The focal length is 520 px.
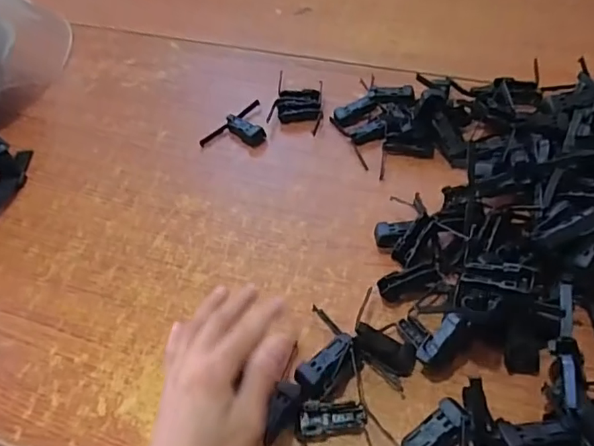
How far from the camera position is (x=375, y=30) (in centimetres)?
65.8

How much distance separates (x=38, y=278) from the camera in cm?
45.7

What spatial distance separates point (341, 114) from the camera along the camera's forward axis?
54.6cm

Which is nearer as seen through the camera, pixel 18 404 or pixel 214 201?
pixel 18 404

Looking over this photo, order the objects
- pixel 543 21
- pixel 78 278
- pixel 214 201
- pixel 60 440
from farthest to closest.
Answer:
pixel 543 21, pixel 214 201, pixel 78 278, pixel 60 440

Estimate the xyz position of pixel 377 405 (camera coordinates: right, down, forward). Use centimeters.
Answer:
(5.6, 12.7, 36.3)

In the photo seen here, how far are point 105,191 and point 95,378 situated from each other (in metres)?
0.200

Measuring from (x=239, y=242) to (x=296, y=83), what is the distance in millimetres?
228

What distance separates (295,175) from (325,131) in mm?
72

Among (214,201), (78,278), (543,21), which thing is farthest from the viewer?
(543,21)

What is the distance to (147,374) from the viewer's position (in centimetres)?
39.3

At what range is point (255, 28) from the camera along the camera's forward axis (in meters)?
0.686

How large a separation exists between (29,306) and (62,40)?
0.398 m

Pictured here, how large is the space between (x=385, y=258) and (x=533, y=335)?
128 mm

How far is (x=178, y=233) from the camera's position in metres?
0.478

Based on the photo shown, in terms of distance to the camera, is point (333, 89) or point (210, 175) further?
point (333, 89)

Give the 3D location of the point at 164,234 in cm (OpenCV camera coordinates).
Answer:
(-12.2, 1.1, 47.8)

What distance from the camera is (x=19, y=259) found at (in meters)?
0.471

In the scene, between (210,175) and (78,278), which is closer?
(78,278)

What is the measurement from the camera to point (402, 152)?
0.513 meters

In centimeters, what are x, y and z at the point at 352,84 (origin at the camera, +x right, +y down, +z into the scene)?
(6.3, -15.6, 58.7)

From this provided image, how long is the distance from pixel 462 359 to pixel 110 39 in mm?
596

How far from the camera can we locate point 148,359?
401mm
